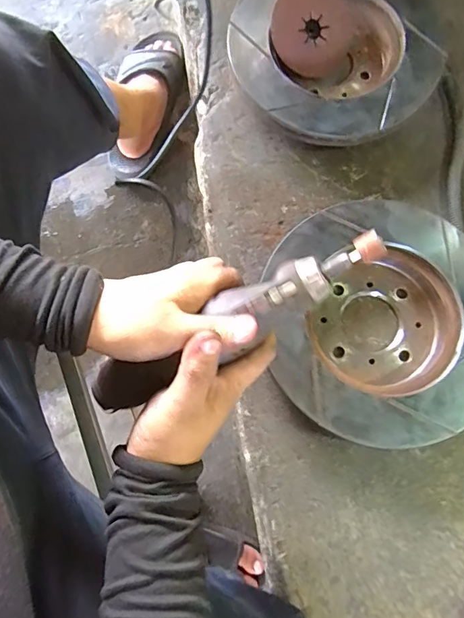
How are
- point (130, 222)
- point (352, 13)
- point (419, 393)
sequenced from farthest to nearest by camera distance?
point (130, 222) → point (352, 13) → point (419, 393)

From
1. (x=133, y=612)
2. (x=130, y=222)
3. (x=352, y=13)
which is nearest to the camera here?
(x=133, y=612)

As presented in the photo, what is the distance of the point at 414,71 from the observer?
533 mm

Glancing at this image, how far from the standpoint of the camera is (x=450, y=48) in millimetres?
607

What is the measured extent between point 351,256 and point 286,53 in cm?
40.7

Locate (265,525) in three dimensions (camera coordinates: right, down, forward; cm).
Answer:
(3.3, 22.7, 48.4)

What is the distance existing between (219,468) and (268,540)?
8.85 inches

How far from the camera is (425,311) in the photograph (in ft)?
1.696

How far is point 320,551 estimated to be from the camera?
0.472 meters

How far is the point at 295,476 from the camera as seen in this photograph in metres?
0.487

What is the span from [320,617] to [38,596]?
28.6 centimetres

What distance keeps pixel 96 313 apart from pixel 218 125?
15.10 inches

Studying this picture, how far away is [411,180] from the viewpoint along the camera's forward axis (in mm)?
569

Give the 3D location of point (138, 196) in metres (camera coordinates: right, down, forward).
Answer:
(-0.168, -0.201, 0.778)

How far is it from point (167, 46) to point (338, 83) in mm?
369

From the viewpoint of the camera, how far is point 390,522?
1.582 ft

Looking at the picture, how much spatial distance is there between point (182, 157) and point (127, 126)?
13.1 centimetres

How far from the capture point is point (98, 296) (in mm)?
269

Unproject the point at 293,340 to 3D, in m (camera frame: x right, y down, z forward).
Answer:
(0.062, 0.032, 0.470)

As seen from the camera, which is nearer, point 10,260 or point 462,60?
point 10,260

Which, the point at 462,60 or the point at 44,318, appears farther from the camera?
the point at 462,60

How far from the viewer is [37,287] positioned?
0.856 feet
